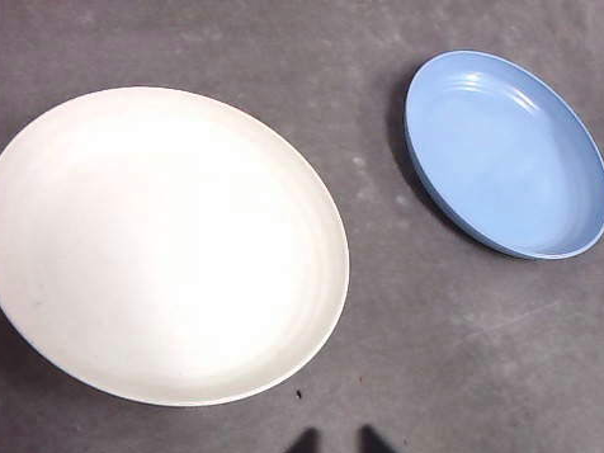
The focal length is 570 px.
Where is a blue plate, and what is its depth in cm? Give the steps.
Location: (508, 152)
Edge pixels: (417, 71), (591, 245)
Span in the image = √((591 - 417)² + (245 - 71)²) = 246 px
Real span ≈ 19.9 cm
Depth = focal length · real span / span in the image = 570 · 19.9 / 246 = 46.1 cm
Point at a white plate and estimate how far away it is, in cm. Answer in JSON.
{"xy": [164, 242], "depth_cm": 34.5}
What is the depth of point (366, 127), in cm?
45.1
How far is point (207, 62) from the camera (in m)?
0.414
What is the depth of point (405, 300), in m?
0.401
